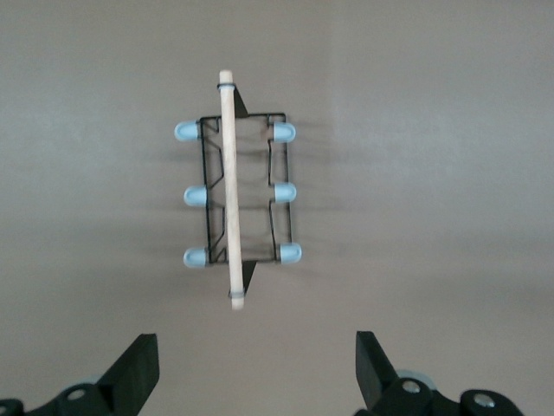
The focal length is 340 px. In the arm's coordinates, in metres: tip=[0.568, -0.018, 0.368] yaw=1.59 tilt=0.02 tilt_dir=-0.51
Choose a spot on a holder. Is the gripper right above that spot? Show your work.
Holder: at (231, 191)
Going straight down, the gripper lands at: (276, 225)
Gap right in the image: about -0.041 m
Gap up in the image: about 0.064 m
Image right, in the arm's axes = (cos(yaw), sin(yaw)) = (cos(1.59), sin(1.59)) = (-0.019, 1.000)
Image up, in the arm's axes = (-sin(yaw), cos(yaw)) = (-1.000, -0.019)
Move = gap right * image right + gap up * image up = -0.041 * (-0.019, 1.000) + 0.064 * (-1.000, -0.019) = (-0.063, -0.042) m
New position = tip + move = (0.568, -0.018) + (-0.063, -0.042) = (0.505, -0.060) m
Length of the move = sqrt((-0.063)^2 + (-0.042)^2) = 0.076 m
Lined up (within 0.02 m)? 0.076 >= 0.02, so no
